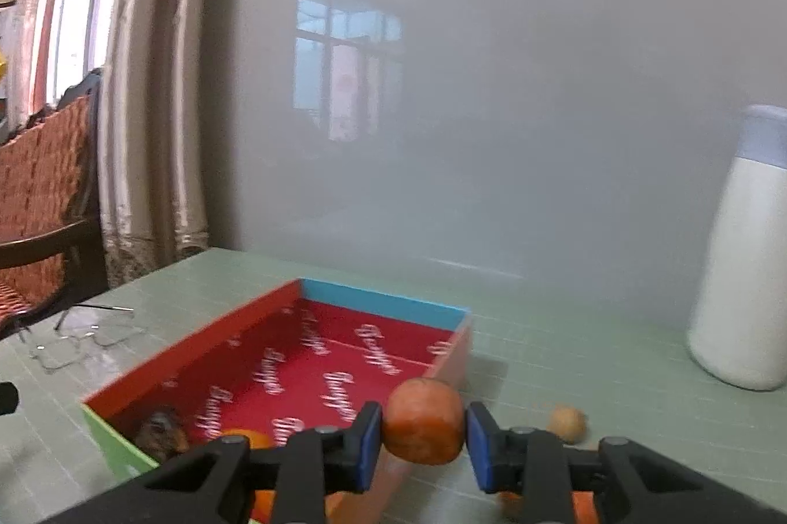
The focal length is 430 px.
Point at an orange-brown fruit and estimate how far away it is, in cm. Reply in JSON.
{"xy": [423, 413], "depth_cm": 13.0}
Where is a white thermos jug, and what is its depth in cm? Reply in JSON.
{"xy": [771, 233], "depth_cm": 28.7}
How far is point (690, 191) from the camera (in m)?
0.416
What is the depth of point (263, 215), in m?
0.690
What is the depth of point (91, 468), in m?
0.216
